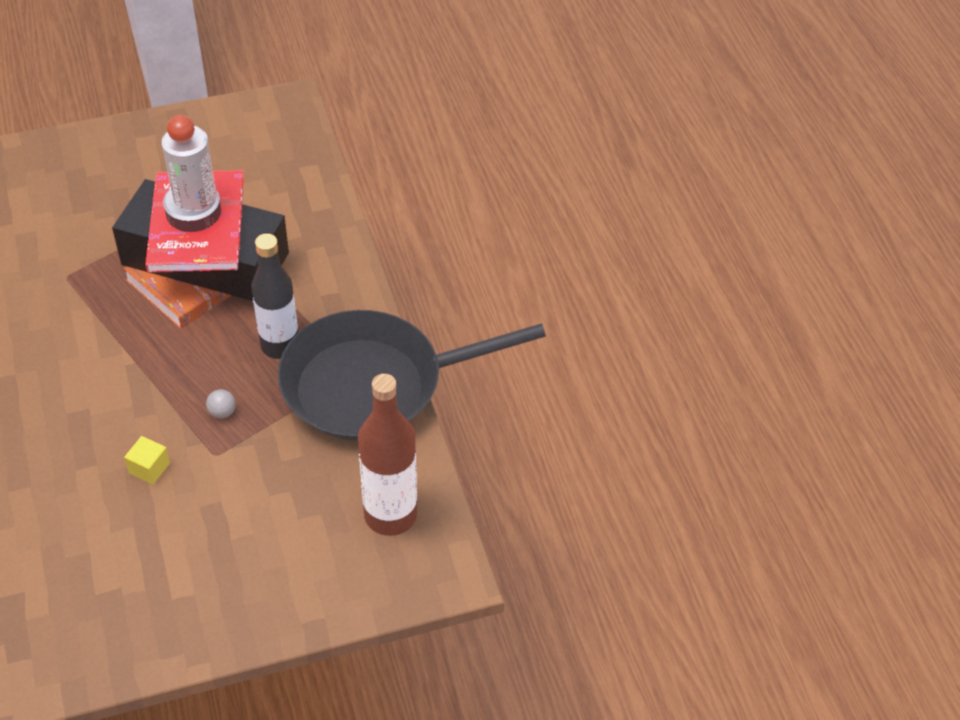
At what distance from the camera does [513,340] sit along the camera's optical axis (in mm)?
2240

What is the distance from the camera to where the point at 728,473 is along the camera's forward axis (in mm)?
3107

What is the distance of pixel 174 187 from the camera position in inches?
87.39

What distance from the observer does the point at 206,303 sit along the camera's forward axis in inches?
91.82

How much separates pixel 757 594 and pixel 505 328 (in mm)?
832

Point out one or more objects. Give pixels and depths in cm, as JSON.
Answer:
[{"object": "ball", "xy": [180, 128], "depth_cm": 214.0}, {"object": "block", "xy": [147, 460], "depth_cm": 211.7}]

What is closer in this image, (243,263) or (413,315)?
(243,263)

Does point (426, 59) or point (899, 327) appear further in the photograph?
point (426, 59)

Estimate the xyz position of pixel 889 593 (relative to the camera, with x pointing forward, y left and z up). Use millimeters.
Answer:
(2935, -806, -460)

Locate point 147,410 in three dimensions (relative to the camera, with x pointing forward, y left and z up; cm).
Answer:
(222.4, 49.6, -7.5)

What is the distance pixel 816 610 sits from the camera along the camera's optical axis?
2908 millimetres

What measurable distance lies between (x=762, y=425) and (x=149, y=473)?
1.514 m

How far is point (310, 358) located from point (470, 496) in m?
0.860

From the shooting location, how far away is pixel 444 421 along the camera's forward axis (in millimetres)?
3177

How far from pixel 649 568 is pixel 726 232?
956 mm

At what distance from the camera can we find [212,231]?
7.467 ft

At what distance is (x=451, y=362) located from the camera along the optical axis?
2.242 metres

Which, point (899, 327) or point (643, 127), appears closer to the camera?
point (899, 327)
